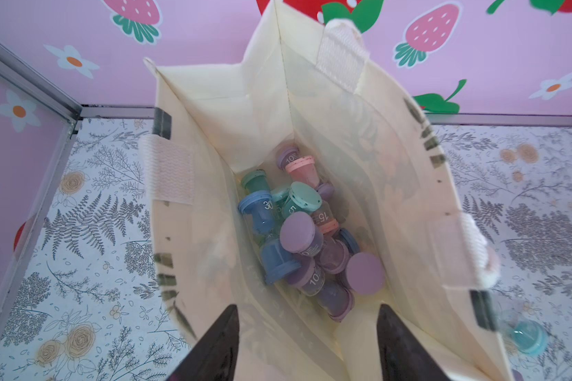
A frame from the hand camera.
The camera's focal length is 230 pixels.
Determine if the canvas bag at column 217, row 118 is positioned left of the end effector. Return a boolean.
True
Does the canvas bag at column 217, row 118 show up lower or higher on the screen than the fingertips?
Higher
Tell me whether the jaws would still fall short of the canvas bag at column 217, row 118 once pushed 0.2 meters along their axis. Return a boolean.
False
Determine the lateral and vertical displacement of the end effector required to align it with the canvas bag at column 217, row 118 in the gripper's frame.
0.083 meters to the left and 0.042 meters up
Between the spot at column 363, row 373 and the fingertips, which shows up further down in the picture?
The spot at column 363, row 373
